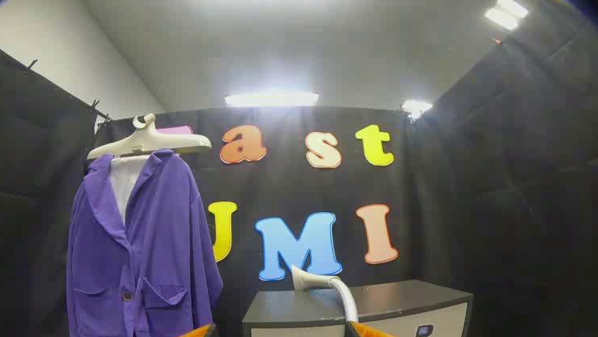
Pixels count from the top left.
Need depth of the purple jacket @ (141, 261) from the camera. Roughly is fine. About 0.4 m.
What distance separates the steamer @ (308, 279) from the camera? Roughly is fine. About 0.7 m.
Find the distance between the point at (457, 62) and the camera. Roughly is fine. About 2.4 m.
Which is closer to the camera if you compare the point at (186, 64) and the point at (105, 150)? The point at (105, 150).
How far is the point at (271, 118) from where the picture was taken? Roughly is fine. About 1.4 m.
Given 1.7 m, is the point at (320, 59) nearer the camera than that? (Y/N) N.
